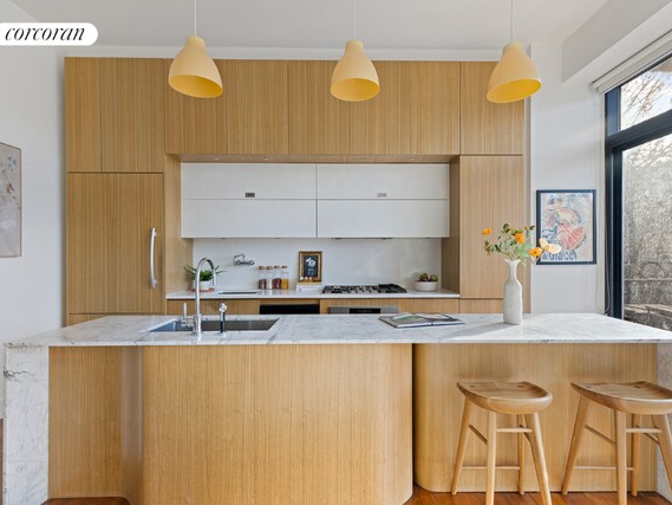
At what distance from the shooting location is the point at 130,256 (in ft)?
10.9

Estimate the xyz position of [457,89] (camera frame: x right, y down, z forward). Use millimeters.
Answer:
(1048, -1401, 3296)

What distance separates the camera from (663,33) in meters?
2.60

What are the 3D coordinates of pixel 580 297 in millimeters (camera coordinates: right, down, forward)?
(2224, 408, 3451)

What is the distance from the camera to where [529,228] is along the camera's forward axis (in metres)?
2.00

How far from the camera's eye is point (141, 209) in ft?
10.8

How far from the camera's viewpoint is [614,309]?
3292 mm

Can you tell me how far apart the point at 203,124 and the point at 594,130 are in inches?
135

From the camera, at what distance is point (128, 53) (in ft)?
11.8

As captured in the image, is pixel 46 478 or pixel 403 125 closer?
pixel 46 478

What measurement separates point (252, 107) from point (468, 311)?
2.56m

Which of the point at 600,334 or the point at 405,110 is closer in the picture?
the point at 600,334

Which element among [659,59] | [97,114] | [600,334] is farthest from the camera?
[97,114]

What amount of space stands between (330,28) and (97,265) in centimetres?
279

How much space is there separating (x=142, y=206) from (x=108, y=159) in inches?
19.1

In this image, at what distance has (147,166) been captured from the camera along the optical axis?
328 cm

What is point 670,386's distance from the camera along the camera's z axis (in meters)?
1.85

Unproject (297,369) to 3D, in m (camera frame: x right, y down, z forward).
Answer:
(-0.17, 0.53, 1.74)

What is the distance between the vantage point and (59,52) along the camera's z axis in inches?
134

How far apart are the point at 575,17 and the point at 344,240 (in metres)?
2.71

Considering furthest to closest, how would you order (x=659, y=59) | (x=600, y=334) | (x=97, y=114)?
(x=97, y=114) > (x=659, y=59) > (x=600, y=334)

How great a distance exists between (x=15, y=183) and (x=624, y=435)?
13.4 feet

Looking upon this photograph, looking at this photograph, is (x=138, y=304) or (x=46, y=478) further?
(x=138, y=304)
